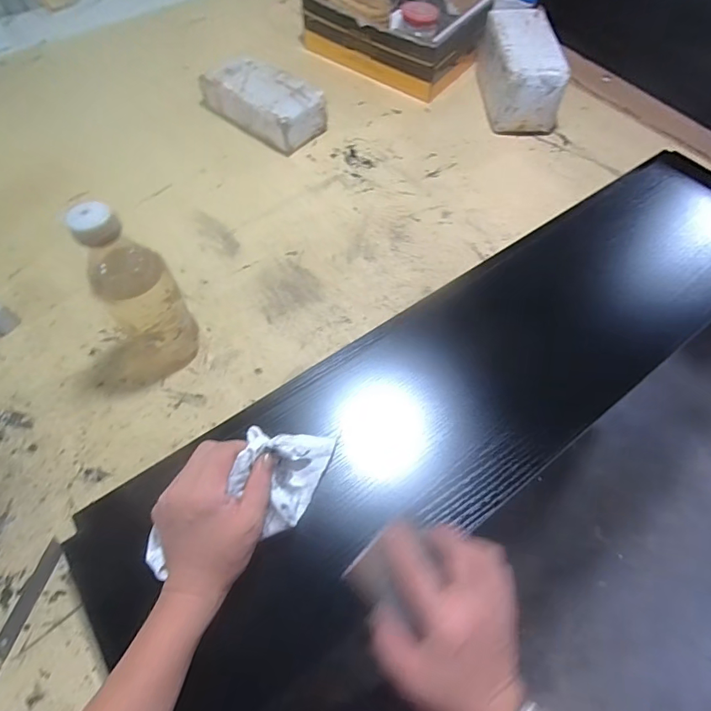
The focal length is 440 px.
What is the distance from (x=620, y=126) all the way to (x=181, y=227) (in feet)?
2.61

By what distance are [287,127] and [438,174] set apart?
25.7 cm

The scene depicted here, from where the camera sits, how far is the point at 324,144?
0.76 metres

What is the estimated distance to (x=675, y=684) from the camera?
1142mm

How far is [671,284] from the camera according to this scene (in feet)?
1.80

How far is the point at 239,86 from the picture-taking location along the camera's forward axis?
73.4 centimetres

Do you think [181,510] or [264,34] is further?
[264,34]

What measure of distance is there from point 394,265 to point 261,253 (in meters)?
0.19

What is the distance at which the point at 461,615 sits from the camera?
0.33 metres

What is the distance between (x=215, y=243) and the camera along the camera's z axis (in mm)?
644

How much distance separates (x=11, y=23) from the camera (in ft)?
3.11

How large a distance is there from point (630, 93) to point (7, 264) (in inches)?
46.13

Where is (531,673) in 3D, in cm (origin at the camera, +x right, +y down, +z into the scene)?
(46.5, 83.8, 114.9)

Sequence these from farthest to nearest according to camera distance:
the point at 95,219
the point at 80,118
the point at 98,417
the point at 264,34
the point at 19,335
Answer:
the point at 264,34, the point at 80,118, the point at 19,335, the point at 98,417, the point at 95,219

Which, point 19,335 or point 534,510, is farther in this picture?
point 534,510

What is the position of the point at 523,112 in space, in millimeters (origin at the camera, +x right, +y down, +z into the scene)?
(283, -411, 738)

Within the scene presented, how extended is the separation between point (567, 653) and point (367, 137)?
134.5 centimetres

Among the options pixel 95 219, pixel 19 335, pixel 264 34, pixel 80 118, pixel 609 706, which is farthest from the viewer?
pixel 609 706

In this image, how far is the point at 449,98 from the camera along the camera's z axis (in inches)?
33.04

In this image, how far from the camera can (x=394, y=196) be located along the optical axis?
698mm

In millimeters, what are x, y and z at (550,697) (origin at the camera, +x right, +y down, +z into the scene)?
(504, 885, 1129)

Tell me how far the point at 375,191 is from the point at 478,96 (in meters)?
0.33

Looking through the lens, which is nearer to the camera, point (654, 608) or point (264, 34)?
point (264, 34)
